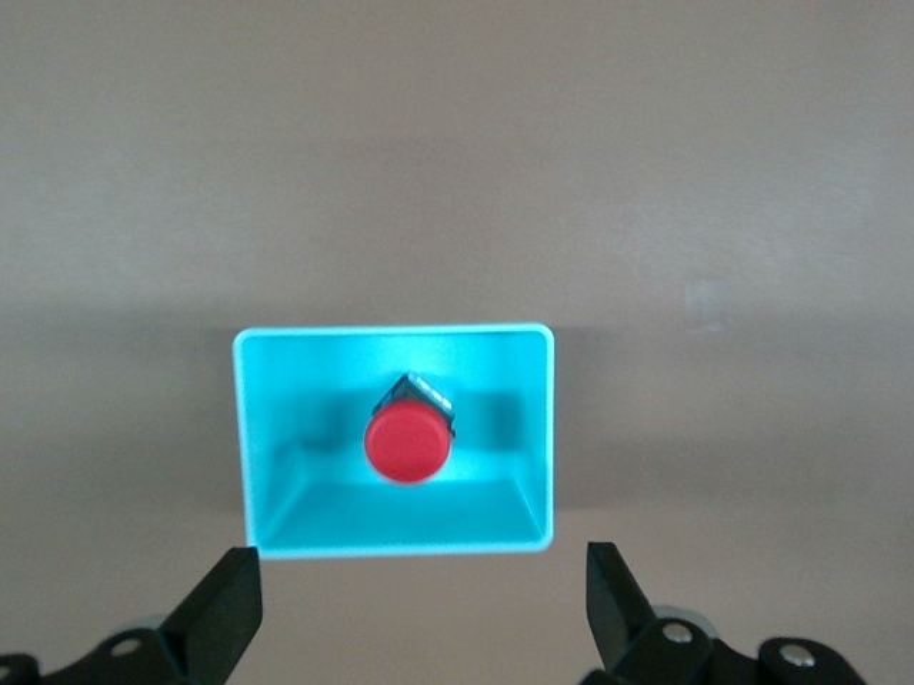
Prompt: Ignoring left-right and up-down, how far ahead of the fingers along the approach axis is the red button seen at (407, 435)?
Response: approximately 82 millimetres

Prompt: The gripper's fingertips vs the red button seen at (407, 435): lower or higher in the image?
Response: lower

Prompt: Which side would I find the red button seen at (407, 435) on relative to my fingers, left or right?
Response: left

